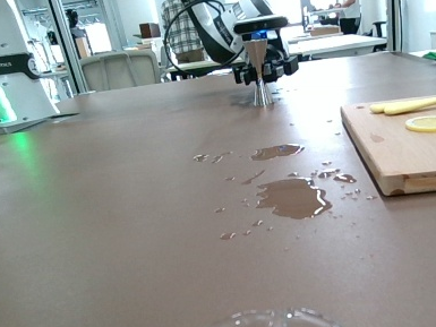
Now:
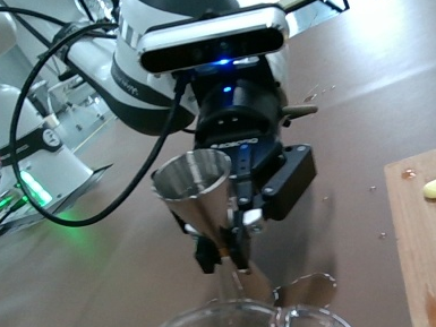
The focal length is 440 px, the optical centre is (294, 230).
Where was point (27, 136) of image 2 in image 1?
[13, 56]
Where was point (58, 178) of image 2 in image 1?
[29, 102]
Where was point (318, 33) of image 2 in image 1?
hidden
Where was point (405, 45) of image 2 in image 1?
[354, 77]
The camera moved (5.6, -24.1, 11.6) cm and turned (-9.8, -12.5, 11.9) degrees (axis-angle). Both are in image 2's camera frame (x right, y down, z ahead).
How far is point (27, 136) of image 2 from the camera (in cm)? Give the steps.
Match in image 1: (13, 56)
Lens distortion: small
Corrected for the turn = (13, 56) rotated by (9.8, 12.5, -11.9) degrees = (84, 41)
Shift in y = 41 - 136 = -95 px
Pixels from centre = 41 - 230 = -189 px
Depth = (focal length * move down - pixels from centre * move ahead) / shift = (440 * (-24.1) - (-189) * 11.6) / (-95) = (-10604 - (-2192.4)) / (-95) = -8411.6 / (-95) = 88.5 cm
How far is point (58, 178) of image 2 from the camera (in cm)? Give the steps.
Match in image 1: (29, 102)
Lens distortion: small
Corrected for the turn = (29, 102) rotated by (9.8, 12.5, -11.9) degrees = (110, 81)
Shift in y = 81 - 178 = -97 px
Pixels from centre = 81 - 230 = -149 px
Depth = (focal length * move down - pixels from centre * move ahead) / shift = (440 * (-24.1) - (-149) * 11.6) / (-97) = (-10604 - (-1728.4)) / (-97) = -8875.6 / (-97) = 91.5 cm
